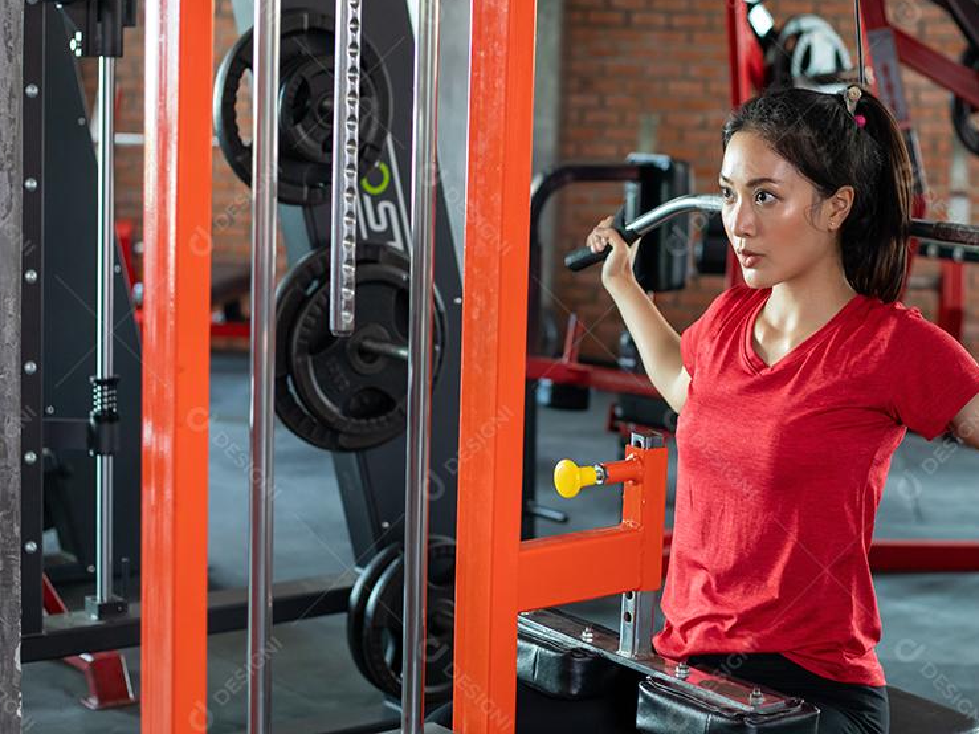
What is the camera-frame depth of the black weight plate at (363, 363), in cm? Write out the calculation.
Edge pixels: (364, 242), (364, 451)
Physical span across the view ~ 40.1 cm
Apparent span = 451 - 242 = 209 px
Focal length ~ 1520 px
Depth = focal length * physical span / apparent span = 1520 * 40.1 / 209 = 291.6 cm
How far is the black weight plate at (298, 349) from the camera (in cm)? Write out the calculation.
Edge pixels: (317, 248), (320, 450)
Physical span across the view ~ 37.3 cm
Apparent span = sqrt((320 - 317)**2 + (450 - 248)**2) = 202 px
Depth = focal length * physical span / apparent span = 1520 * 37.3 / 202 = 280.7 cm
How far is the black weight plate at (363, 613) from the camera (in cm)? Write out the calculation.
Edge pixels: (389, 545), (385, 694)
Physical span across the view ~ 29.1 cm
Apparent span = sqrt((389 - 385)**2 + (694 - 545)**2) = 149 px
Depth = focal length * physical span / apparent span = 1520 * 29.1 / 149 = 296.9 cm
